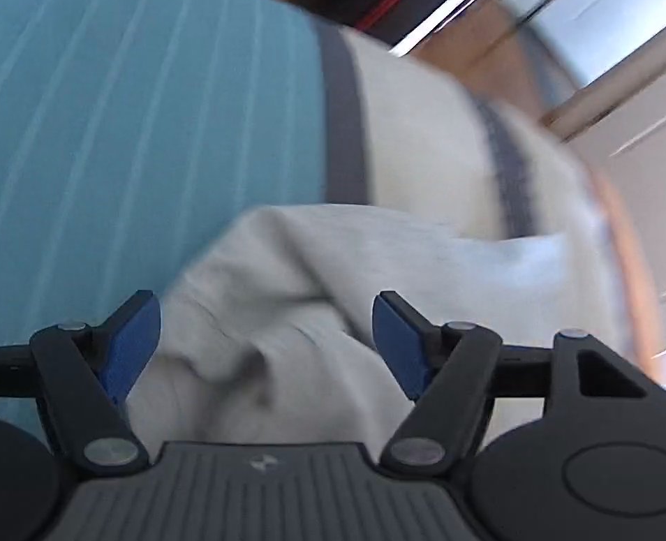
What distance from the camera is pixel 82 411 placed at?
7.0 cm

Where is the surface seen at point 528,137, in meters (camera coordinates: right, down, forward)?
(0.178, -0.113, 0.437)

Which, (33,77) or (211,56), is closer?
(33,77)

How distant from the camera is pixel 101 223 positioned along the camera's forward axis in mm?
190

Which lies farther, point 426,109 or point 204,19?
point 426,109

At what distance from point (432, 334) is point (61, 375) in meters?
0.075

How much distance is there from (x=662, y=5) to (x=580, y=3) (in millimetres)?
453

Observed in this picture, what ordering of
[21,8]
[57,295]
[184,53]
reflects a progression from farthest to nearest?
[184,53], [21,8], [57,295]

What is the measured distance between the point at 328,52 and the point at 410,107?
0.067 meters

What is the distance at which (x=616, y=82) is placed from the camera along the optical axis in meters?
1.588

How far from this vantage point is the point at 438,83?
0.386 metres

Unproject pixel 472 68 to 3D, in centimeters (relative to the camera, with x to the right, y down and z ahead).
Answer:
(47.3, -63.7, 157.9)

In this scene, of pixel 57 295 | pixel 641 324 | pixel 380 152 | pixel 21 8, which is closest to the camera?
pixel 57 295

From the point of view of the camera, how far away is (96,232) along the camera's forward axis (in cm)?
18.7

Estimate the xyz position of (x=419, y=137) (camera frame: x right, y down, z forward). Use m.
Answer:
(0.057, -0.085, 0.331)

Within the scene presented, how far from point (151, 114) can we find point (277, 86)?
8.4 centimetres

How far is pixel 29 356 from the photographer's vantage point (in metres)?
0.084

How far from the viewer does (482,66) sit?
5.366 ft

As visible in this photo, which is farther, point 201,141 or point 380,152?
point 380,152

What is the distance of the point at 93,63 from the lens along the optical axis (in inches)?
8.33

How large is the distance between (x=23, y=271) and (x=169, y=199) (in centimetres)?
7.1

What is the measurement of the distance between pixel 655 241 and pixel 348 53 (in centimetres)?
141.2

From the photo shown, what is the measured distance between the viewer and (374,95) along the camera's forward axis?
32.9 centimetres
